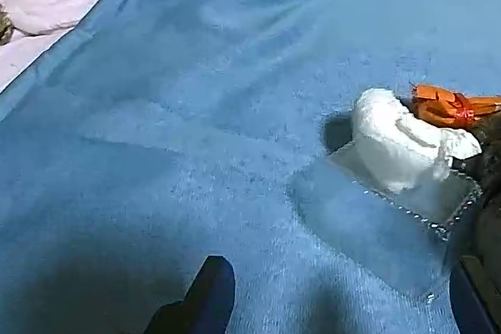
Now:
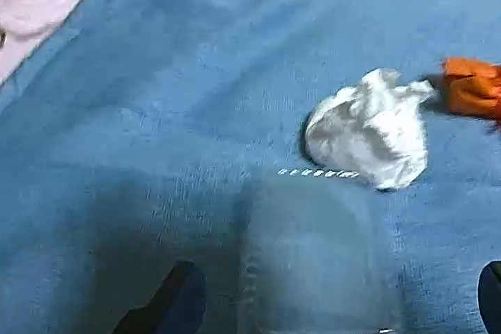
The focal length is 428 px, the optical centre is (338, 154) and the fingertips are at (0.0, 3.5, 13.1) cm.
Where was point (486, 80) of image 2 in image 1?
[446, 103]
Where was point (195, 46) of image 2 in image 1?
[209, 57]
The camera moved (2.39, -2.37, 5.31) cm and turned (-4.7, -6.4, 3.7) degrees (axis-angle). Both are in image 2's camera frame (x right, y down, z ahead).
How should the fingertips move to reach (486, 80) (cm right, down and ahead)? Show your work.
Same point in image 1: (446, 103)
Lens distortion: small
Without the rotation = (446, 103) rotated by (4.7, 6.4, -3.7) degrees = (496, 56)
Disparity in y = 56 - 80 = -24 px
Pixels from centre = 56 - 154 = -98 px
Depth = (focal length * move down - pixels from centre * move ahead) / disparity = (428 * (-2.37) - (-98) * 5.31) / (-24) = (-1014.36 - (-520.38)) / (-24) = -493.98 / (-24) = 20.6 cm
Right of the camera: about 7.6 cm
Down from the camera: about -3.7 cm
Offset = (right, down, depth) - fingertips = (7.6, -3.7, 20.6) - (0.0, 3.5, 13.1) = (7.6, -7.2, 7.5) cm
If I closed now, would that point be between the fingertips? no
